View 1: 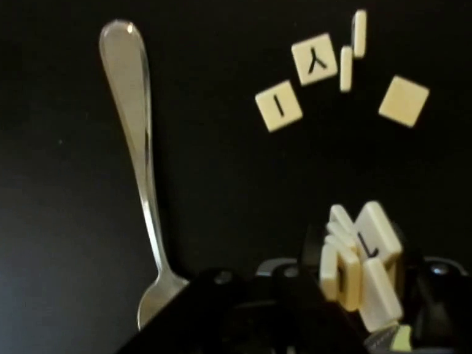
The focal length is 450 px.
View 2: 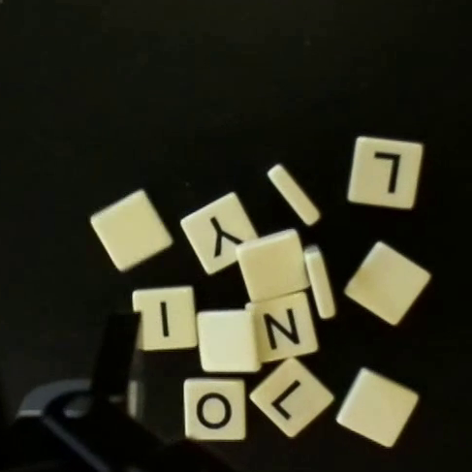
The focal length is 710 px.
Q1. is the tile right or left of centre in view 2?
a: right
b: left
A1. a

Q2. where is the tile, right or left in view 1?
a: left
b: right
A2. b

